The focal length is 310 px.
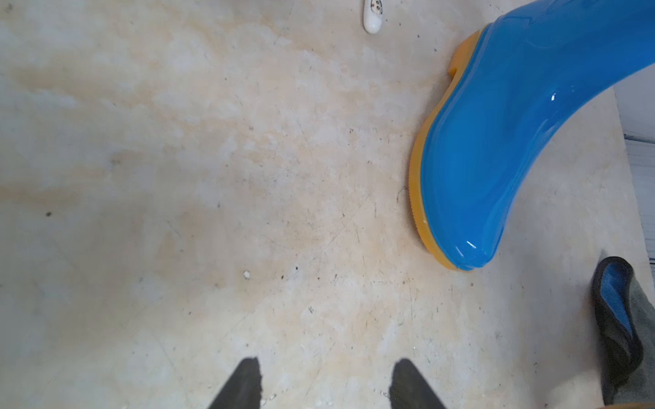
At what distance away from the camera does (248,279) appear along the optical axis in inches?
6.67

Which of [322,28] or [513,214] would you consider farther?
[513,214]

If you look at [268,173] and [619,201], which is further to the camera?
[619,201]

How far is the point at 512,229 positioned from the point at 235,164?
11.13 inches

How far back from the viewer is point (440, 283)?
25.2 centimetres

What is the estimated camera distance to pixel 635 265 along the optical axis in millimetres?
494

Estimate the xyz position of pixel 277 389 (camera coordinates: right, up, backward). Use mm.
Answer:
(-28, -94, -171)

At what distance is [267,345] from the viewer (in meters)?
0.17

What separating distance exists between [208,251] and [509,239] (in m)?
0.29

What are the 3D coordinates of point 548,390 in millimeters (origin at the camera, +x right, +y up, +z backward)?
(213, -168, -315)

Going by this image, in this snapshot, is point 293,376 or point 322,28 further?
point 322,28

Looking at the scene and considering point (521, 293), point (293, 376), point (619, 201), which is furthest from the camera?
point (619, 201)

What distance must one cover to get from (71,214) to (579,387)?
474 mm

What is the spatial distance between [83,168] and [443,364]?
259mm

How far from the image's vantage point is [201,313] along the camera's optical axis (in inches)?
6.07

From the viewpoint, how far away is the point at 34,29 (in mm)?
128

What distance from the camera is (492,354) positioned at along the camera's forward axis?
0.903 ft

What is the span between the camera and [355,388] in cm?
19.8

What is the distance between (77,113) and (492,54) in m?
0.28

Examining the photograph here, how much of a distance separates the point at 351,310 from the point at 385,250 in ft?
0.16

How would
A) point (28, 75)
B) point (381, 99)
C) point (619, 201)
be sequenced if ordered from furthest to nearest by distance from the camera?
point (619, 201) → point (381, 99) → point (28, 75)

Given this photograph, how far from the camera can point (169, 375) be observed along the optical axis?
144mm

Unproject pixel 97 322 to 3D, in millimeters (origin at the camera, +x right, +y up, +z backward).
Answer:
(-101, -48, -131)
